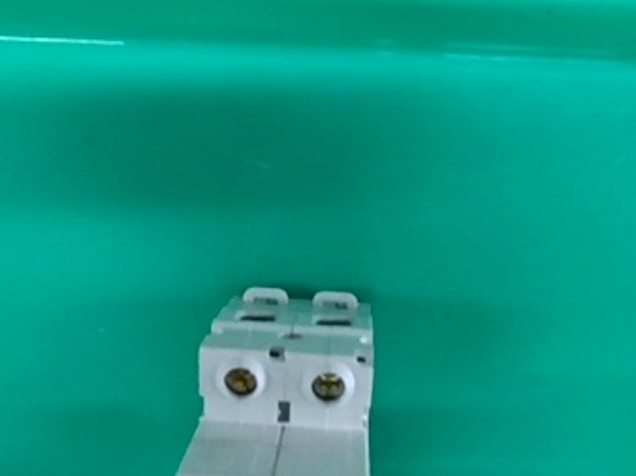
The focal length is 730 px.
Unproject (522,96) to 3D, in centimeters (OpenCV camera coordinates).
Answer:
(4.9, -3.4, 17.4)

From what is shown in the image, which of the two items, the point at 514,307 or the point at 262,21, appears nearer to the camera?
the point at 262,21

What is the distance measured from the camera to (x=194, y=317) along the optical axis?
0.632 feet

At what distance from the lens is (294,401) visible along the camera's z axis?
154mm

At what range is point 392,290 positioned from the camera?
0.188 meters

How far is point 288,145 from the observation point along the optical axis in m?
0.180

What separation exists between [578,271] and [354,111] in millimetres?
70

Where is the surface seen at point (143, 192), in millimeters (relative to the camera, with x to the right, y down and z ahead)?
(-44, -11, 185)

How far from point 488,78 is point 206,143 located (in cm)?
7.0

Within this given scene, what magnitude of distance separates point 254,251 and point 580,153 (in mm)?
84

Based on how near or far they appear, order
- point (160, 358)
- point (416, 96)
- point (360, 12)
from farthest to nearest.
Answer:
point (160, 358) → point (416, 96) → point (360, 12)

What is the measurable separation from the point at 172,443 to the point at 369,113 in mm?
105

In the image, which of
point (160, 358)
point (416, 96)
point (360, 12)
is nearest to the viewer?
point (360, 12)

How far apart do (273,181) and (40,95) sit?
0.201ft

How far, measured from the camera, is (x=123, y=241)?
0.618ft

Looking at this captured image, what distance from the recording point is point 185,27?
0.166 metres

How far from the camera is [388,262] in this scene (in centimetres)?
18.6

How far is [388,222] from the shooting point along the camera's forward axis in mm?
183

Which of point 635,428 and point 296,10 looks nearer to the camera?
point 296,10

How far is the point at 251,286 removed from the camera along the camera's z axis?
0.622ft

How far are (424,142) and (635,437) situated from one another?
9.9 centimetres

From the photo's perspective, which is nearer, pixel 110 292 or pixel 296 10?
pixel 296 10

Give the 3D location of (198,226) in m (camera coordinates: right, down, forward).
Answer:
(-0.030, -0.003, 0.186)
